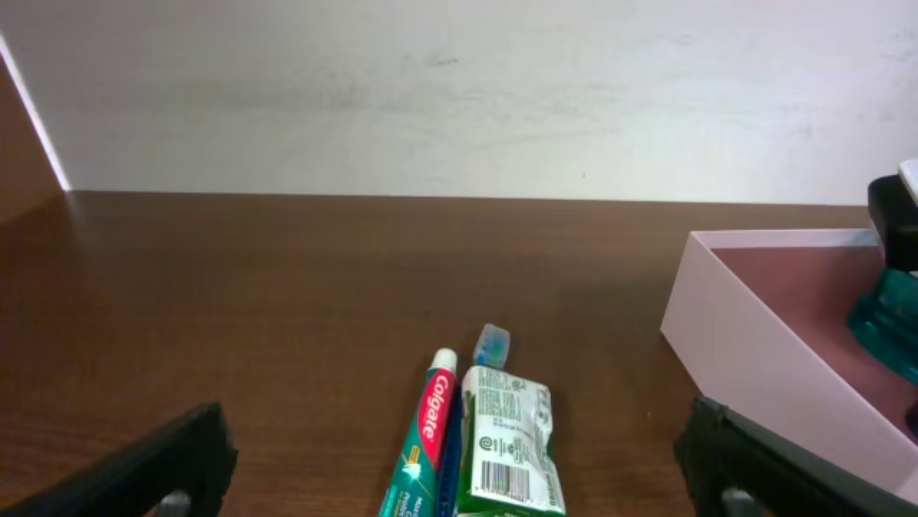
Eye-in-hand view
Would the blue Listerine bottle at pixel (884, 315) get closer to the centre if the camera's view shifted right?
Yes.

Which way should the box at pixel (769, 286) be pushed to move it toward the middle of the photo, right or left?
Left.

